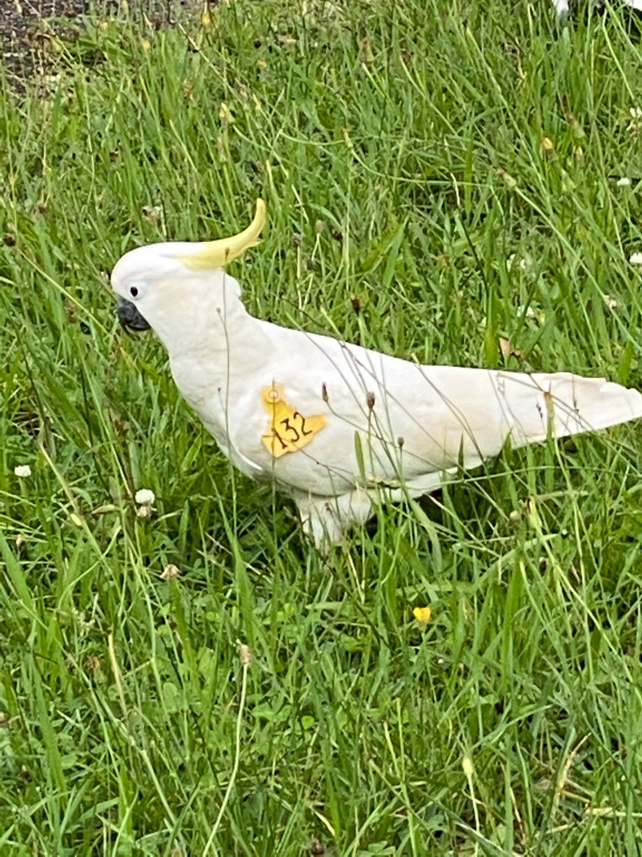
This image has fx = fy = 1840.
(1) Quick one: is the yellow wing tag under 0.1 m wide?
Solution: Yes.
(2) What's the distance from my viewpoint to the yellow wing tag?
Solution: I'd estimate 1.51 m.
